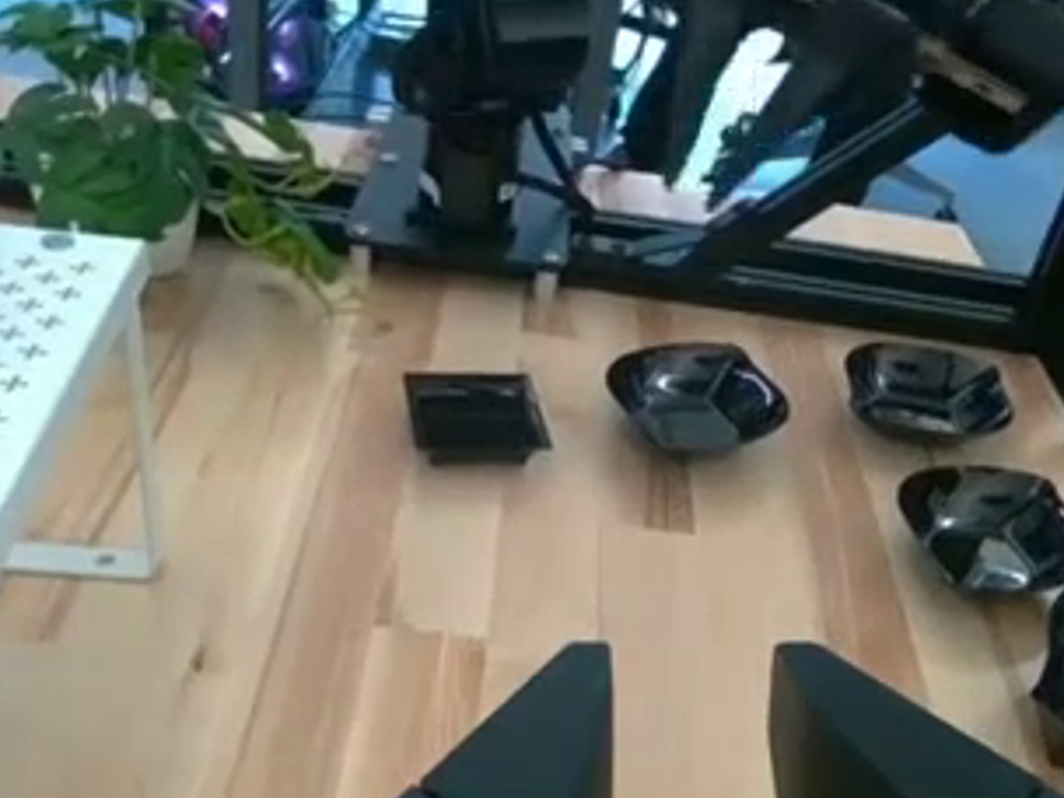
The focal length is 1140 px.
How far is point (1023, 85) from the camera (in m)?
0.364
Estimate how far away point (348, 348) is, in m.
0.583
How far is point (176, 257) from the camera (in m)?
0.603
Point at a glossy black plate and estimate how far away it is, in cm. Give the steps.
Location: (701, 400)
Opposite edges: (617, 400), (785, 400)
Size in the image = 785 - 617 = 168 px
Physical size ≈ 8.1 cm
Distance from the camera = focal length * physical size / size in the image = 1140 * 8.1 / 168 = 55.0 cm
